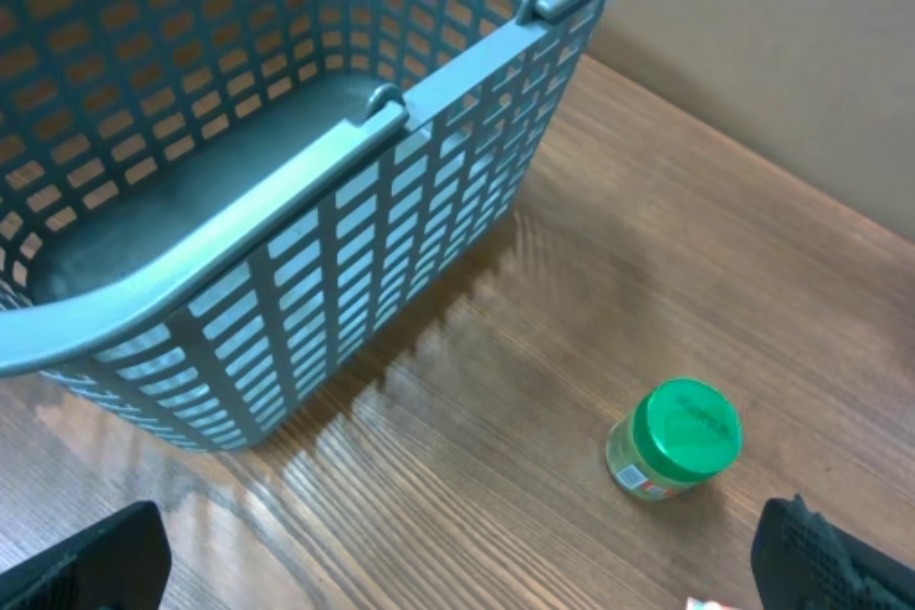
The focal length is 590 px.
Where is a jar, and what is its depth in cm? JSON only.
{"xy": [675, 441], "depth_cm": 37.4}
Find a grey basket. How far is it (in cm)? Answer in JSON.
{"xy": [195, 177], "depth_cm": 50.5}
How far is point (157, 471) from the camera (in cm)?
40.6
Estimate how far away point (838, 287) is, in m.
0.56
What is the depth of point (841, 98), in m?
0.56
